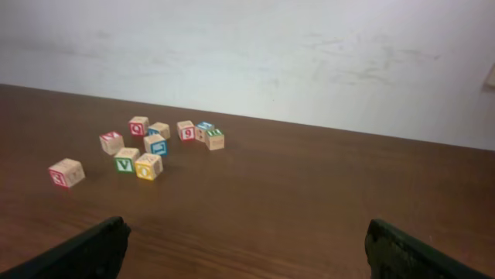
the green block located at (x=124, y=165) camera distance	417 mm.
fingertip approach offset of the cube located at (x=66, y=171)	244 mm.
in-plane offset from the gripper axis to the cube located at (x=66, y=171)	Left: 269 mm, then down: 128 mm.
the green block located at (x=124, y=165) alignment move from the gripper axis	Left: 203 mm, then down: 143 mm.
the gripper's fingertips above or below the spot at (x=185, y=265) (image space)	Above.
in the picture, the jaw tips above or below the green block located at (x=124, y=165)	Below.
